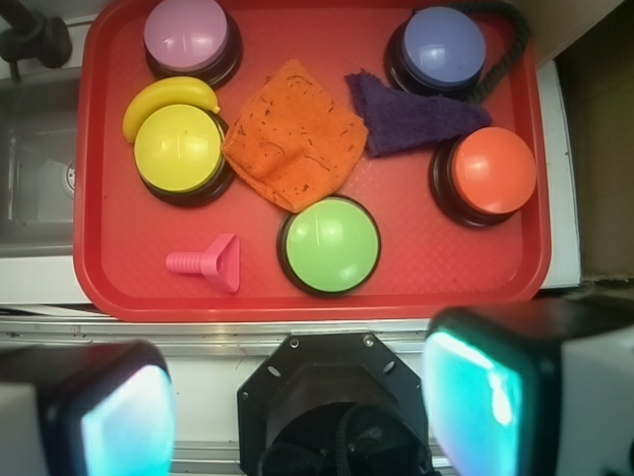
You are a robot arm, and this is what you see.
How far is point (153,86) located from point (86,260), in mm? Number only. 151
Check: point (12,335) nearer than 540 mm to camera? yes
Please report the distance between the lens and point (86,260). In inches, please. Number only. 10.2
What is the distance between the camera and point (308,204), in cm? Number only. 25.8
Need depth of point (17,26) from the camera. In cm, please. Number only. 24.5
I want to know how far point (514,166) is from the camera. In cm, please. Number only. 27.0
